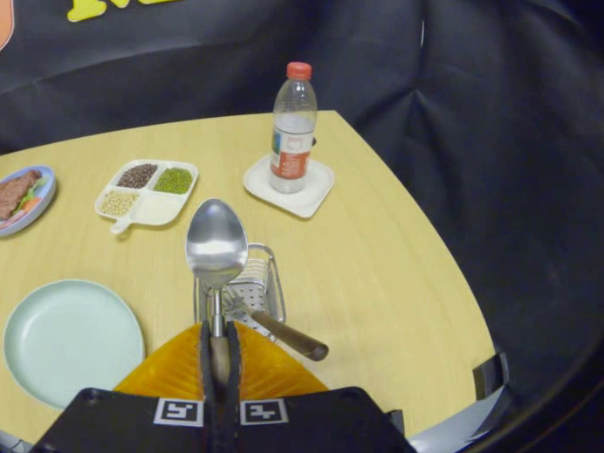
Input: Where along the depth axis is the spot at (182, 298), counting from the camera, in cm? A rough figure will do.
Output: Looks like 30 centimetres.
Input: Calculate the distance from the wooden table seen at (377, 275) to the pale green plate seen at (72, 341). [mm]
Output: Approximately 384 millimetres.
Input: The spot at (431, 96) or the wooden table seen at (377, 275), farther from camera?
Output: It's the spot at (431, 96).
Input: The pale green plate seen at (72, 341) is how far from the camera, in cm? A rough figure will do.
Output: The pale green plate seen at (72, 341) sits about 22 centimetres away.
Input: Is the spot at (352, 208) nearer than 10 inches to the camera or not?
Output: no
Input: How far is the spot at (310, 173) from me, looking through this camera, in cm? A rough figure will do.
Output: That's 48 centimetres.
